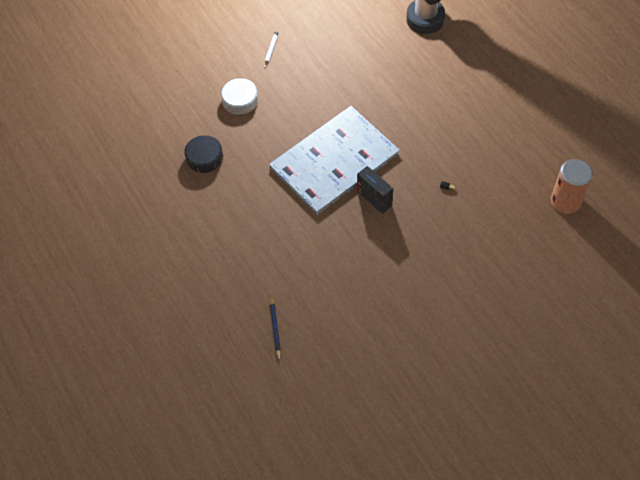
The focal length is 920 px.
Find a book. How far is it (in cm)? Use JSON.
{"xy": [333, 159], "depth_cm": 207.9}
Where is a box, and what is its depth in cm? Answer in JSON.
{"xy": [374, 189], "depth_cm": 197.1}
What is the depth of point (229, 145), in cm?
212.7
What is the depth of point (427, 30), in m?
2.252
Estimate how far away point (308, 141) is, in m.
2.105
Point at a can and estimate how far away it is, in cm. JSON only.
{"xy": [239, 96], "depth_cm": 215.1}
